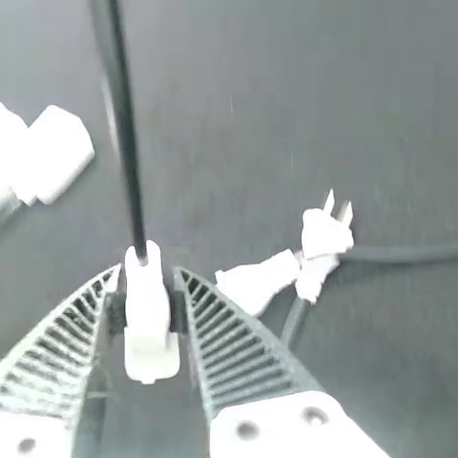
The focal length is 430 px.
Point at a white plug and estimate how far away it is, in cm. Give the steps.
Location: (151, 347)
Edges: (125, 312), (170, 312)
Span in the image = 170 − 125 = 45 px
True span ≈ 1.2 cm
Distance from the camera = focal length × true span ÷ span in the image = 430 × 1.2 ÷ 45 = 11.5 cm
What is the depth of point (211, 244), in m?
0.238
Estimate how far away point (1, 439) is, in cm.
7.1
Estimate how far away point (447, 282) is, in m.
0.204
